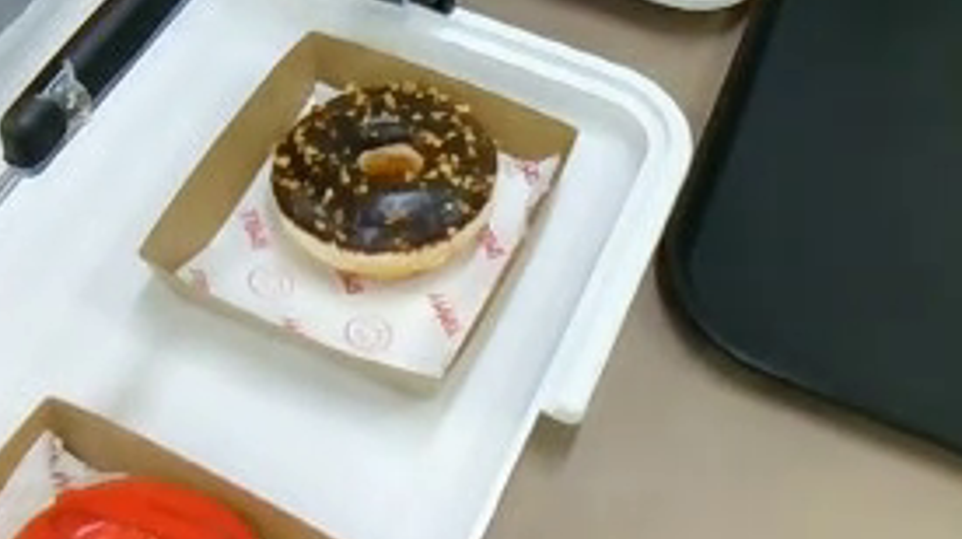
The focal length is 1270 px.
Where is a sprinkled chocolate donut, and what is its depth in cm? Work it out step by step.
Pixel: (383, 176)
Endpoints: (274, 182), (494, 182)
Size in pixels = 494 - 274 = 220 px
True size: about 9.0 cm
Depth = focal length * true size / size in pixels = 1270 * 9.0 / 220 = 52.0 cm
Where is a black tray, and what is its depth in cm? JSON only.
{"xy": [949, 211], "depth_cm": 56.7}
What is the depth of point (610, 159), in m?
0.55
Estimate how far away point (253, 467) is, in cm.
45.5
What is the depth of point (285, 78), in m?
0.55
